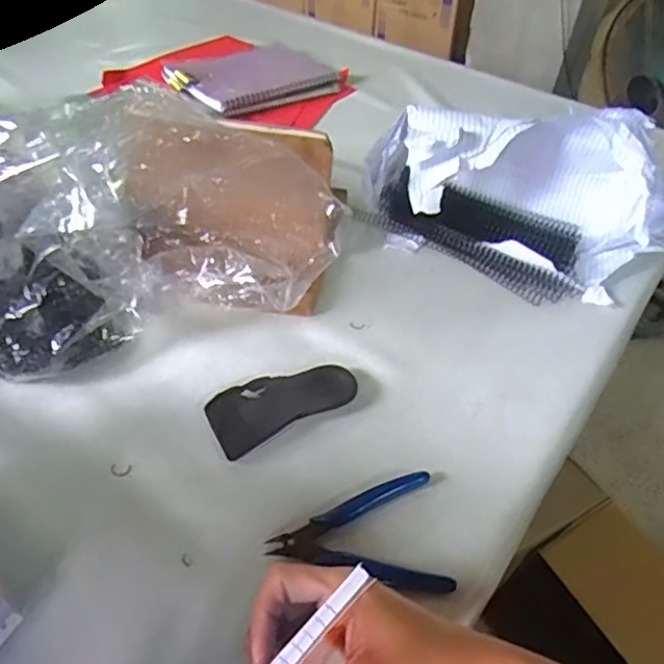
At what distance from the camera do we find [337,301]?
22.38 inches

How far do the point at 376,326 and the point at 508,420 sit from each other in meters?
0.146

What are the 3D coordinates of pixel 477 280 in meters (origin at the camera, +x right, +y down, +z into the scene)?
(0.147, -0.052, 0.595)

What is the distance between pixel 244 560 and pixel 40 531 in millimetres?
140

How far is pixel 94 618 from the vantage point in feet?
1.175

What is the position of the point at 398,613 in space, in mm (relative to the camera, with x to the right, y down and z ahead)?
(33, 141, 294)

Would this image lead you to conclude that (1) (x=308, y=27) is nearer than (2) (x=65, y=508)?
No

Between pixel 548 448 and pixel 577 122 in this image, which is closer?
pixel 548 448

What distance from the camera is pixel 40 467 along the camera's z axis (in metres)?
0.436

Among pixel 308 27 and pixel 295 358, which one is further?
pixel 308 27

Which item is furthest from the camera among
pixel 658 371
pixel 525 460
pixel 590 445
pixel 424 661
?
pixel 658 371

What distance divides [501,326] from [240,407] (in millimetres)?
257

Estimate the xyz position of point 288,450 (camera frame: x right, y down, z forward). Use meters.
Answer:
(-0.033, 0.090, 0.448)

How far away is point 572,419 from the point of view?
0.507 meters

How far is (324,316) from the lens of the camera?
21.81 inches

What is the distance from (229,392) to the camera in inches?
18.79

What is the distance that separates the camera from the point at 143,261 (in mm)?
468

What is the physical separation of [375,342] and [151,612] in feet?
0.923

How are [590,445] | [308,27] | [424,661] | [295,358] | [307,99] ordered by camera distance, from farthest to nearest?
[590,445], [308,27], [307,99], [295,358], [424,661]

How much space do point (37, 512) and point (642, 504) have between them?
1310 mm

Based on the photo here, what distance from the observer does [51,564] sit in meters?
0.379

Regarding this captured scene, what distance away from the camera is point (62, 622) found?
35.5 centimetres

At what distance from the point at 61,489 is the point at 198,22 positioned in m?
1.073
